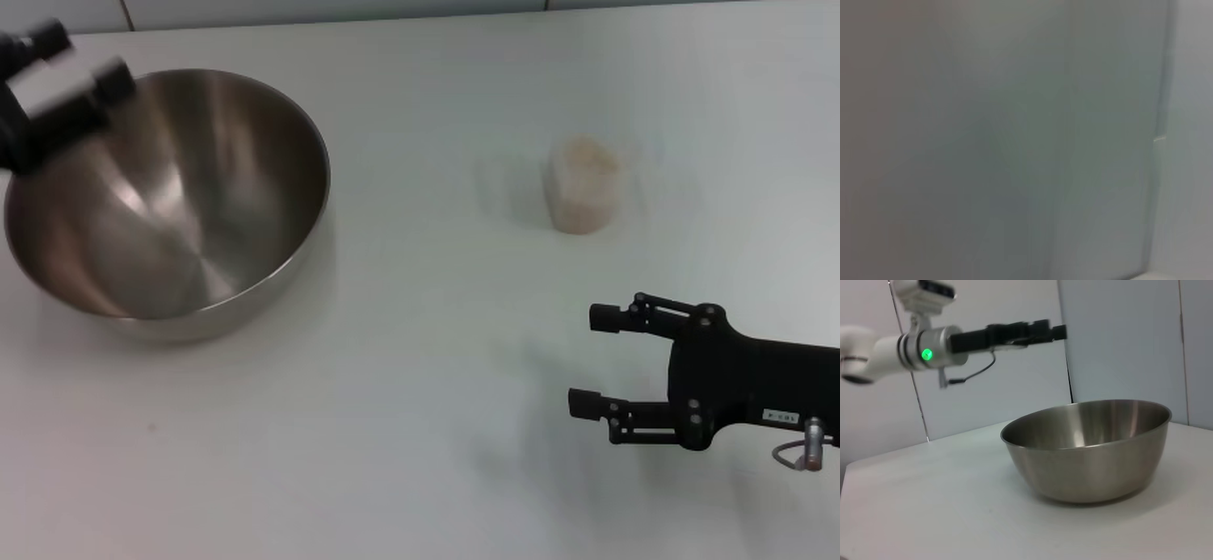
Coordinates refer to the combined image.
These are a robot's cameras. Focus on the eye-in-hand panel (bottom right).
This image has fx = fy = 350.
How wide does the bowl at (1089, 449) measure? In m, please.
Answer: That'd be about 0.19 m.
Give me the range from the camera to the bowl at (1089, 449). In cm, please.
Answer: Estimated at 39 cm.
